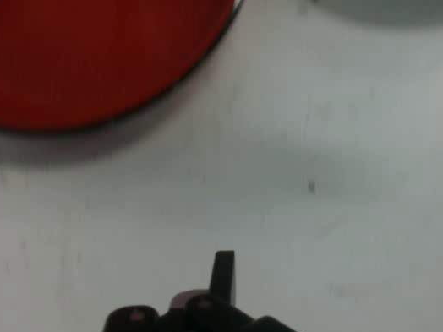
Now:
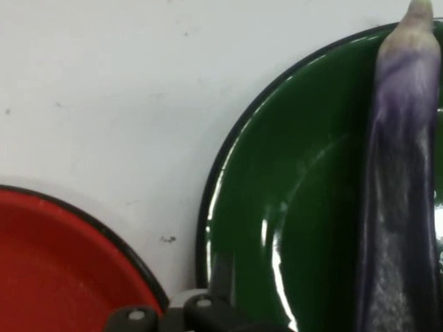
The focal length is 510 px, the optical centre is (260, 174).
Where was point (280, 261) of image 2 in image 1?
out of view
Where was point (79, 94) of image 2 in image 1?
out of view
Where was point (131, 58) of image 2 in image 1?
out of view
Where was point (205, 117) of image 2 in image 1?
out of view
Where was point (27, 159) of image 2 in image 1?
out of view
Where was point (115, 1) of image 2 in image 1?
out of view
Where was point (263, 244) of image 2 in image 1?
out of view
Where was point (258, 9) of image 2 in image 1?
out of view
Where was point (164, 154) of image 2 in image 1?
out of view
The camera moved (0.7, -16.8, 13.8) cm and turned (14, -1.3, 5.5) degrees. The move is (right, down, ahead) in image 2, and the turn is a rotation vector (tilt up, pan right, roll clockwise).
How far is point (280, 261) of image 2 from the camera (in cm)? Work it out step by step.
Same point in image 1: out of view, so can't triangulate
Depth by eye ≈ 24.3 cm
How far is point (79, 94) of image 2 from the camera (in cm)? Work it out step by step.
Same point in image 1: out of view, so can't triangulate
Depth by eye ≈ 29.3 cm
